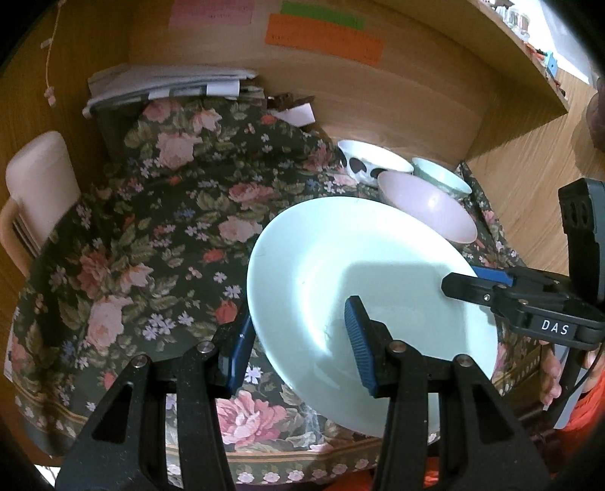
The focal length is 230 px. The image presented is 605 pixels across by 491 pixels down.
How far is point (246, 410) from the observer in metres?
0.129

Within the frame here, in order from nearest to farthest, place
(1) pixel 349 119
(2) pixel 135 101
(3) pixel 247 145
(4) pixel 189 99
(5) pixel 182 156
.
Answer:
1. (2) pixel 135 101
2. (4) pixel 189 99
3. (5) pixel 182 156
4. (3) pixel 247 145
5. (1) pixel 349 119

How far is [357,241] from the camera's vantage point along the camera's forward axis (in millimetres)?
165

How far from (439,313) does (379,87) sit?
16.12 inches

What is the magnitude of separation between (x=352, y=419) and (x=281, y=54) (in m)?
0.455

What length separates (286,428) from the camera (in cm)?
12.7

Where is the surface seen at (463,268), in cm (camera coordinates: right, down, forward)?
(13.6, 2.1, 16.1)

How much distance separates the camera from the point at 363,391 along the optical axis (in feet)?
0.298

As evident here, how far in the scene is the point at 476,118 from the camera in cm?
38.2

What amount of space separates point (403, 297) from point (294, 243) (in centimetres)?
8.4

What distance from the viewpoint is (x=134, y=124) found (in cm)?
20.5

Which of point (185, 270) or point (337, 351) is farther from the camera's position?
point (185, 270)

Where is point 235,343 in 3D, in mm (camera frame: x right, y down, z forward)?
(-25, 38, 79)

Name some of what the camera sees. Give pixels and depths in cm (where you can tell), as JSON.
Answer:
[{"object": "pale green plate", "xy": [340, 264], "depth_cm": 15.1}, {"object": "floral cloth", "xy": [151, 234], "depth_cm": 21.5}, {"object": "pink chair", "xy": [34, 189]}, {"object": "wooden side wall", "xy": [530, 189]}, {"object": "small green bowl", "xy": [442, 178]}, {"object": "large pink bowl", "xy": [430, 207], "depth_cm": 32.5}]

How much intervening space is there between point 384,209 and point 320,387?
0.479ft

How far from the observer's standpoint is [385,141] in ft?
1.445

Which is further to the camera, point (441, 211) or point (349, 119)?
point (349, 119)

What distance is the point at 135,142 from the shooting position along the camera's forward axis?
0.214 metres
